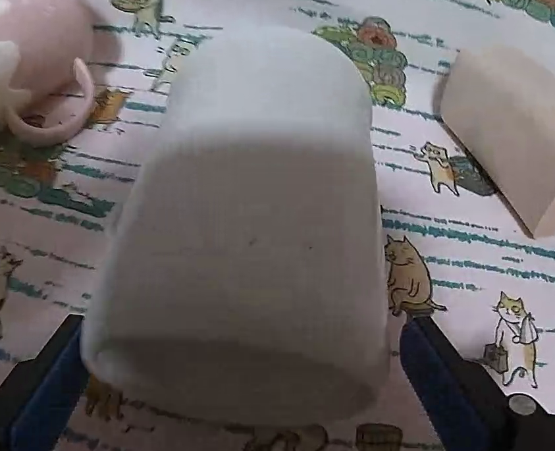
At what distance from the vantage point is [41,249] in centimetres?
15.3

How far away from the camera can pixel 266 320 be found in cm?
7.9

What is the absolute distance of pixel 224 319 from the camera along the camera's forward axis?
0.255ft

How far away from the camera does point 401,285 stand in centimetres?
16.4

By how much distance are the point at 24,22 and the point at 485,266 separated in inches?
10.37

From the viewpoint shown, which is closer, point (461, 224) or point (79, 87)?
point (461, 224)

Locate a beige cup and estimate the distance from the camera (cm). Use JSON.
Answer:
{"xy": [533, 138], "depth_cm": 16.5}

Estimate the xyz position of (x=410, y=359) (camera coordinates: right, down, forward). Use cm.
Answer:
(3.7, 3.7, 10.4)

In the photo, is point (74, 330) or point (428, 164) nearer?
point (74, 330)

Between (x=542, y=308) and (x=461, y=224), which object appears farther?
(x=461, y=224)

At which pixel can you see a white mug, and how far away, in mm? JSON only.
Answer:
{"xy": [250, 224], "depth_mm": 87}

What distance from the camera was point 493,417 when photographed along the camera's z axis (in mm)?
68

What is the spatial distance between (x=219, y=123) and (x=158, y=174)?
0.021 metres

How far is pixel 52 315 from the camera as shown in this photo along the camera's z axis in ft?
0.445

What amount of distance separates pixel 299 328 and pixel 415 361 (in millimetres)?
43

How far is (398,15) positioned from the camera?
22.1cm

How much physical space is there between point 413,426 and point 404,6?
226 millimetres

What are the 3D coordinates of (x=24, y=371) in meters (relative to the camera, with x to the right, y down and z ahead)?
(-0.056, 0.034, 0.074)

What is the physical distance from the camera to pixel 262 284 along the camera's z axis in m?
0.081
